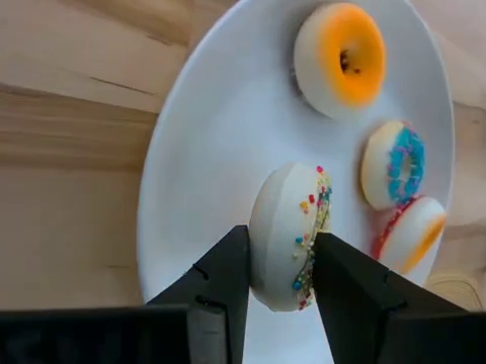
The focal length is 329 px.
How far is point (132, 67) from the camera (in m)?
0.105
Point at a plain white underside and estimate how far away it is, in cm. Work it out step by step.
Location: (266, 228)
Edges: (265, 305), (293, 163)
Span in the image = √((293 − 265)² + (305 − 163)²) = 145 px
Real span ≈ 4.3 cm
Depth = focal length × real span / span in the image = 329 × 4.3 / 145 = 9.8 cm
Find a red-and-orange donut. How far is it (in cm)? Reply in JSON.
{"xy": [411, 235], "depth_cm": 17.2}
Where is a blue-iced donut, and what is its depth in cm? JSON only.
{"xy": [393, 166], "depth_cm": 16.5}
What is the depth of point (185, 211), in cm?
12.0
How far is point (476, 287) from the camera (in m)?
0.333
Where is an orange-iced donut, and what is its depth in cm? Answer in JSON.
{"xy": [339, 59], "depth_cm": 12.9}
